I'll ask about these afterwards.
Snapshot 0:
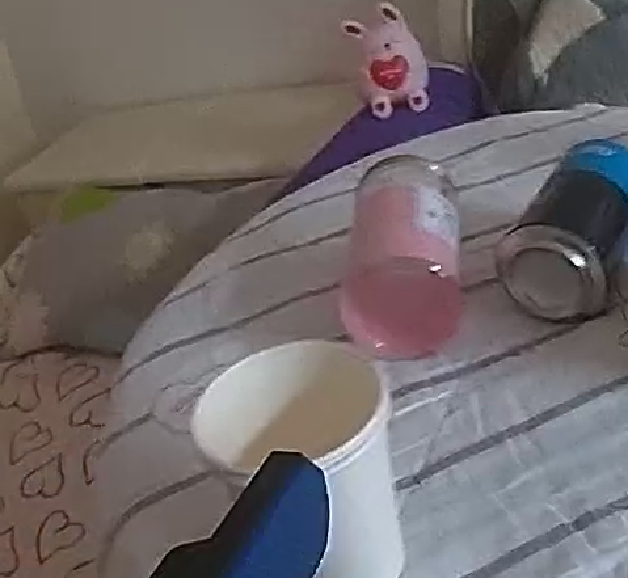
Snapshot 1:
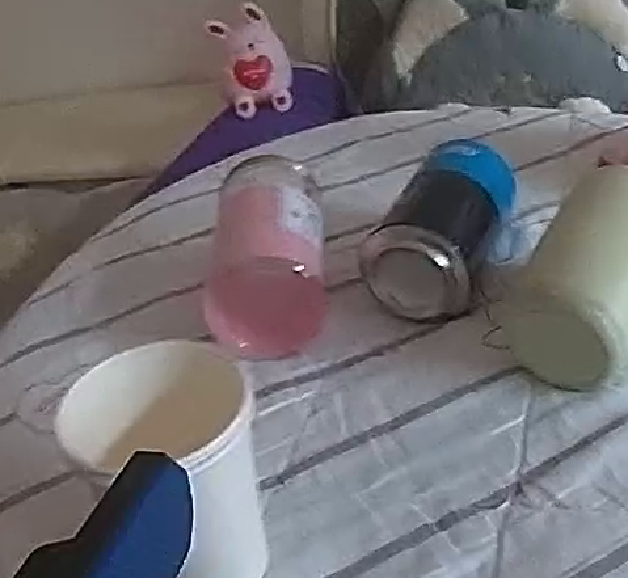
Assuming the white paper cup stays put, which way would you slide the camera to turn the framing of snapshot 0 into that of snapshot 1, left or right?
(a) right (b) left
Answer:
a
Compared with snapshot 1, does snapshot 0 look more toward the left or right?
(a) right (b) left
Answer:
b
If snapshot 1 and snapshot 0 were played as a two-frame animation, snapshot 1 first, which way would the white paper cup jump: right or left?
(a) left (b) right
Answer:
b
